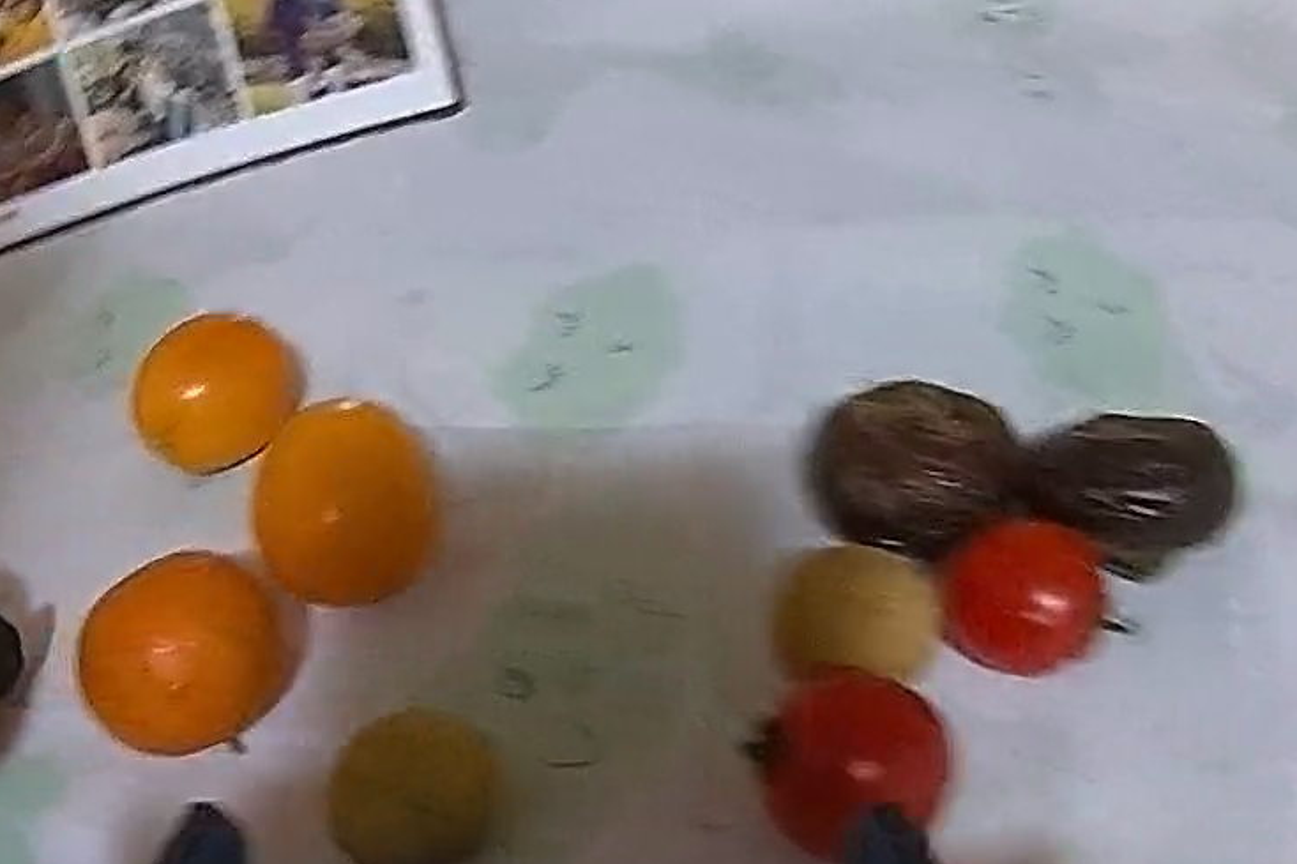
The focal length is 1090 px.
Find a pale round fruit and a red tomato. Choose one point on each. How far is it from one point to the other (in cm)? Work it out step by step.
Pale round fruit: pixel (849, 613), depth ≈ 16.7 cm
Red tomato: pixel (857, 760), depth ≈ 14.5 cm
Gap in the image plane ≈ 2.0 cm
Depth gap = 16.7 - 14.5 = 2.2 cm
Straight-line distance = √(gap in the image plane² + depth gap²) = √(2.0² + 2.2²) = 3.0 cm
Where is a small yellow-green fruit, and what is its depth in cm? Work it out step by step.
Location: (416, 792)
Edges: (326, 793), (506, 793)
Span in the image = 506 - 326 = 180 px
Real span ≈ 2.8 cm
Distance from the camera = focal length × real span / span in the image = 1090 × 2.8 / 180 = 17.0 cm
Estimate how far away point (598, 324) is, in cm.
27.0
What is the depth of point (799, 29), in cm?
39.1
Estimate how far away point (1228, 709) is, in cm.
15.6
